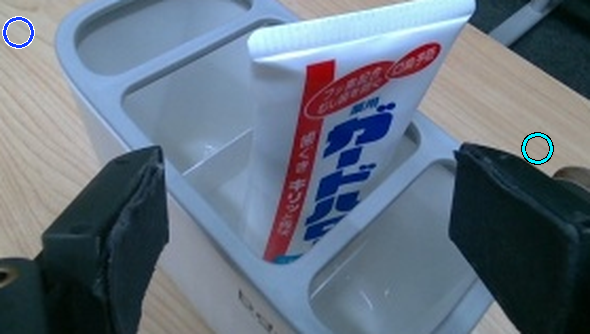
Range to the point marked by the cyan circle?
It's about 30.9 centimeters away.
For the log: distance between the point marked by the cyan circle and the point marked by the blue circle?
~34.7 centimeters
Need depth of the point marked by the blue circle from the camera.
Its depth is about 28.2 centimeters.
